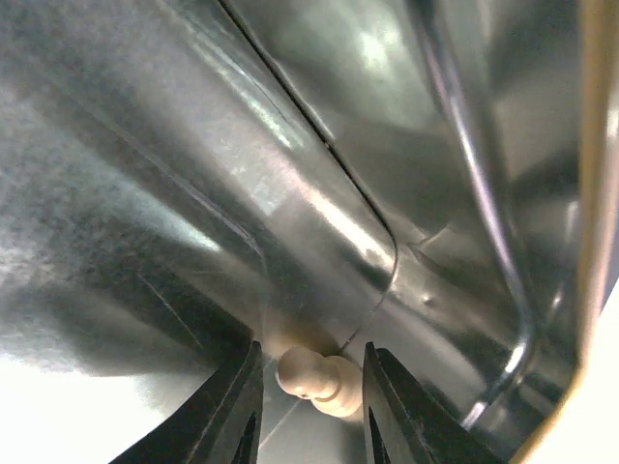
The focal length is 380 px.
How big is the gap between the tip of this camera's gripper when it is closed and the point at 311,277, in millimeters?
22

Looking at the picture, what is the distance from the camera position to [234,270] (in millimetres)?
84

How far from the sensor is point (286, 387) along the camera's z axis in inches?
3.76

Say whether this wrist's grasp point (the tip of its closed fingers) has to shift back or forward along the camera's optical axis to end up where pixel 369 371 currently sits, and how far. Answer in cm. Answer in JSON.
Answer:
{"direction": "back", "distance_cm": 1.9}

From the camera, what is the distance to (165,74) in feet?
0.20

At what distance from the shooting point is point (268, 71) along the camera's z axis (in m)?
0.07

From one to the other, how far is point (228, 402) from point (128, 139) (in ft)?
0.15

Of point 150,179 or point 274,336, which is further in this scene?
point 274,336

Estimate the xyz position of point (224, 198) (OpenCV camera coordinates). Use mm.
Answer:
(-17, -7, 75)

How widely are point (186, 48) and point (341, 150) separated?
0.121 ft

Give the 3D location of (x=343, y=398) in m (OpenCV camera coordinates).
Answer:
(0.009, 0.045, 0.102)

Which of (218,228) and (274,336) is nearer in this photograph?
(218,228)

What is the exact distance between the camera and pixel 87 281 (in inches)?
2.59

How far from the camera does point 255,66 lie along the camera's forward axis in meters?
0.07

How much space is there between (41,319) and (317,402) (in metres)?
0.07

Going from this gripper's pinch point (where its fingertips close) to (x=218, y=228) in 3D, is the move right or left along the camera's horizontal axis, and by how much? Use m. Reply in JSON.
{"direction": "left", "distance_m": 0.019}

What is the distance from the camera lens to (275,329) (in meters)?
0.10

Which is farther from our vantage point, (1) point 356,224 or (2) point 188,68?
(1) point 356,224

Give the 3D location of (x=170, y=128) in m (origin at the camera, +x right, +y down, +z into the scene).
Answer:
(-0.023, -0.018, 0.063)

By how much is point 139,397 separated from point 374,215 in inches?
2.79

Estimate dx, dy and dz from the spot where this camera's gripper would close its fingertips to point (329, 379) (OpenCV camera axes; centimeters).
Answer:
(0.4, 0.5, 0.4)

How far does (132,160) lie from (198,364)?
5.2 centimetres

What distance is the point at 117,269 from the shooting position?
0.07m

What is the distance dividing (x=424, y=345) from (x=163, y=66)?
3.49 inches

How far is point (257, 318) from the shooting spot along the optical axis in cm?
9.5
